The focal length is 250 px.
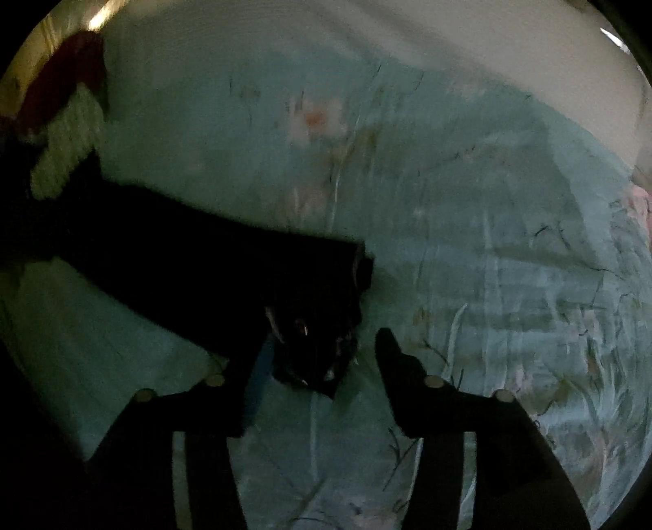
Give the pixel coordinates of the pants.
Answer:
(183, 252)

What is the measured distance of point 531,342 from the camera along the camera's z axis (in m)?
0.120

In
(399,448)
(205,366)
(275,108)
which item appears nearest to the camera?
(399,448)

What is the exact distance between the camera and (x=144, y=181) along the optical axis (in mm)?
288

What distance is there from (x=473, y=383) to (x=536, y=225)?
15.3cm

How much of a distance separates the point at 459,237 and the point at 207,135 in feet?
1.121

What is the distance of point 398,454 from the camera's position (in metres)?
0.117

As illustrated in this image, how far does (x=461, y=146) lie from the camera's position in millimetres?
221

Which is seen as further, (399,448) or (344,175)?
(344,175)

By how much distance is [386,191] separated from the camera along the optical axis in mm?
211

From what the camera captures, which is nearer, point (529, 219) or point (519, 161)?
point (529, 219)

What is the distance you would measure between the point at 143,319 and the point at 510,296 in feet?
1.071

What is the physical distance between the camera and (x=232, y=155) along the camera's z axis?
0.880 ft

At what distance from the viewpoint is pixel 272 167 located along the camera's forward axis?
25.1 cm

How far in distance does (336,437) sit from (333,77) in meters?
0.433

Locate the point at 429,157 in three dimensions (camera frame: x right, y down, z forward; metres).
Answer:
(0.107, -0.114, 0.222)

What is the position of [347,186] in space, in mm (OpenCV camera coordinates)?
(22, -79, 228)

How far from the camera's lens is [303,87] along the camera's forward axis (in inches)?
11.77

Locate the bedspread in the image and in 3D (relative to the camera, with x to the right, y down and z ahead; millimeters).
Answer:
(468,204), at (124, -57, 185)
